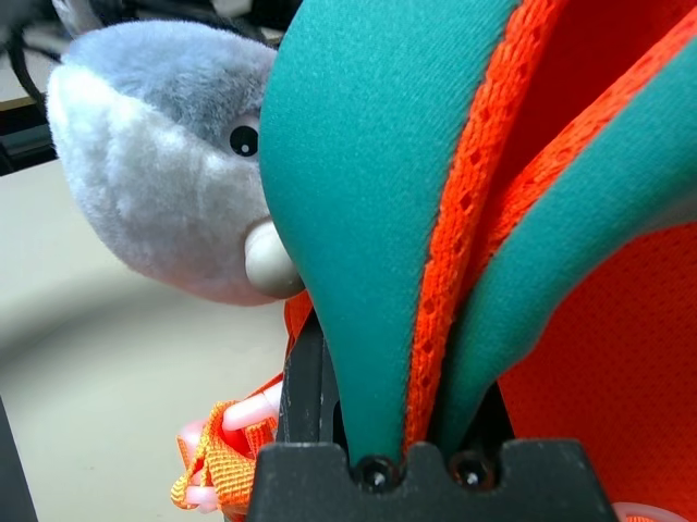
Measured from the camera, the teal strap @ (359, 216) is 6.8 centimetres away.
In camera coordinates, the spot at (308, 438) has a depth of 7.7 centimetres.
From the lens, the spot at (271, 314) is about 34.2 centimetres away.
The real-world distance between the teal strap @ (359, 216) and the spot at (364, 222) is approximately 0.1 centimetres.
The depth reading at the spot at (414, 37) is 6.0 centimetres.
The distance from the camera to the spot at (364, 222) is 6.8 centimetres.
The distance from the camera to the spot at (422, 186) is 6.2 centimetres.
